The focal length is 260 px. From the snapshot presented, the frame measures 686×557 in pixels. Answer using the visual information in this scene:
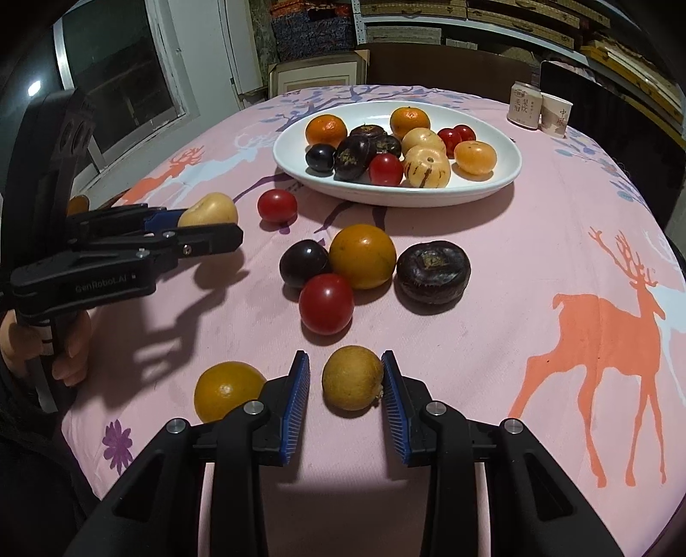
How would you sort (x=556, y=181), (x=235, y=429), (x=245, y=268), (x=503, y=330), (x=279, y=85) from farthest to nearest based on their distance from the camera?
1. (x=279, y=85)
2. (x=556, y=181)
3. (x=245, y=268)
4. (x=503, y=330)
5. (x=235, y=429)

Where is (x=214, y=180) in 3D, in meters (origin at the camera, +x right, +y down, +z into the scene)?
(-0.163, -0.140, 0.279)

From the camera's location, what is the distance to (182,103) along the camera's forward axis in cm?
95.5

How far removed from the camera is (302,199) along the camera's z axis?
0.735 feet

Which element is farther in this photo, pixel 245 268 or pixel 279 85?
pixel 279 85

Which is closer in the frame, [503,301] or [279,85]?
[503,301]

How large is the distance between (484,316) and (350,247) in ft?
0.283

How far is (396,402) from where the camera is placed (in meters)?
0.084

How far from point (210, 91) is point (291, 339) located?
1.613m

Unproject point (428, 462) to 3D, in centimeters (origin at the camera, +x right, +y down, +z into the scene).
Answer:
(2.5, 5.1, 6.5)

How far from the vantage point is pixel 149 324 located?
6.23 inches

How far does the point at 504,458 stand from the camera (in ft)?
0.179

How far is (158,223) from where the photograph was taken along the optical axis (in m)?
0.147

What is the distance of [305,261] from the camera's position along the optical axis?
0.471 feet

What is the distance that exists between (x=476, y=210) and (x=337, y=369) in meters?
0.174

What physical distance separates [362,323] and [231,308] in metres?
0.085

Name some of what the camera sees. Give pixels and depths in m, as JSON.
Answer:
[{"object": "orange fruit", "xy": [226, 390], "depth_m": 0.098}, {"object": "can", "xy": [524, 106], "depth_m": 0.308}, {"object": "small brownish-yellow fruit", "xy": [352, 377], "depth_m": 0.106}, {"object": "red tomato", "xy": [277, 205], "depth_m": 0.191}, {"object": "dark plum", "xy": [302, 263], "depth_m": 0.144}, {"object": "dark flat fruit", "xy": [433, 271], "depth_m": 0.136}]

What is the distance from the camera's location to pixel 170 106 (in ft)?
3.030
